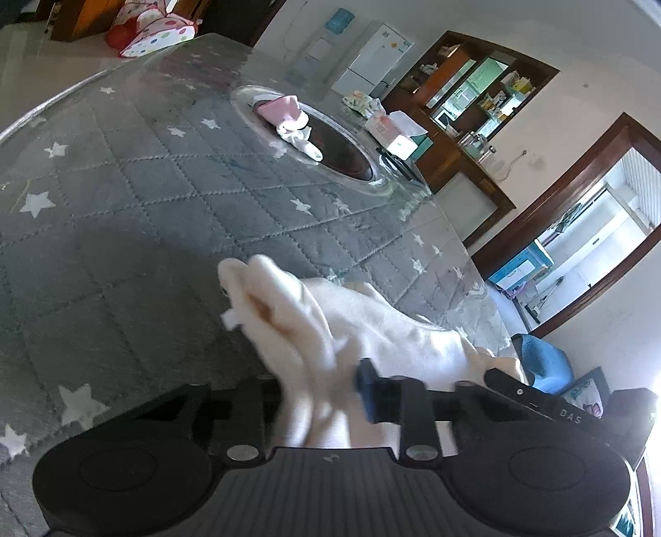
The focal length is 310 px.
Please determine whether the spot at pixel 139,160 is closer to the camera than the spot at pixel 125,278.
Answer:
No.
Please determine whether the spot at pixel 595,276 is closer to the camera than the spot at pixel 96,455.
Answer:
No.
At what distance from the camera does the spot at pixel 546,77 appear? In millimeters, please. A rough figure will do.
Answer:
1755 mm.
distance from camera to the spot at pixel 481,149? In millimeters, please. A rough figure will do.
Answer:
2054 mm.
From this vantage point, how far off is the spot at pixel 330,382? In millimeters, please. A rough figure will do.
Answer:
147 mm.
